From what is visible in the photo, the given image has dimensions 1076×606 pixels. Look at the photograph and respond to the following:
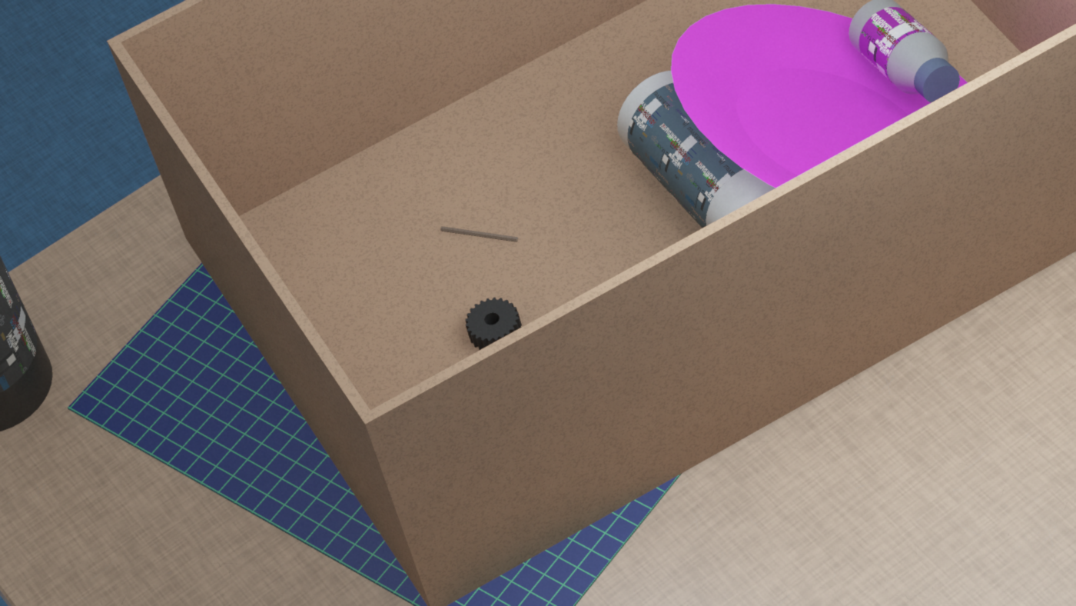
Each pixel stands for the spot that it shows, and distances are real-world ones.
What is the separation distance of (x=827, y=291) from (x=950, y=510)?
0.548 feet

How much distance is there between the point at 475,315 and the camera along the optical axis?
227.7cm

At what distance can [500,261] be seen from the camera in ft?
7.619

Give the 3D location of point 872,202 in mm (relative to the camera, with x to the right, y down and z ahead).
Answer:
(218, -65, 2089)

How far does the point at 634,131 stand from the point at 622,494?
28.9cm

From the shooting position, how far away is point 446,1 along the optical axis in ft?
7.706

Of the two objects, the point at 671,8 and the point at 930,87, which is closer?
the point at 930,87

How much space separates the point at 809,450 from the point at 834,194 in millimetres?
208

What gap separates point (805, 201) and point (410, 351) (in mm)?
365

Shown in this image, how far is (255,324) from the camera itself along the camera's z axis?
2.252 m

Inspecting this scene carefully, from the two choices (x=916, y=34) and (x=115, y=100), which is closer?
(x=916, y=34)

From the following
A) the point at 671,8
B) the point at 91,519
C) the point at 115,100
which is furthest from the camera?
the point at 115,100

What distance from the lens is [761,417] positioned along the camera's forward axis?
7.181ft

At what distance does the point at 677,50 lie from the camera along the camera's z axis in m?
2.272

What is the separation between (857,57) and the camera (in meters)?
2.355

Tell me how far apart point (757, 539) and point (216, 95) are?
0.509 meters

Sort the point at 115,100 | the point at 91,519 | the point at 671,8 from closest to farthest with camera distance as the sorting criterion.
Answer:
1. the point at 91,519
2. the point at 671,8
3. the point at 115,100

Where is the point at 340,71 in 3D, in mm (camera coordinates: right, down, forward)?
(-144, -169, 2343)

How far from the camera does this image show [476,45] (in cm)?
239.6

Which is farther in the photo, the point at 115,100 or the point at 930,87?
the point at 115,100

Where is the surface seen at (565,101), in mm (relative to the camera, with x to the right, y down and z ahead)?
(20, -151, 2407)

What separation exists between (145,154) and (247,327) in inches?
45.89

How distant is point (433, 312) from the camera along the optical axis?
2.304 m
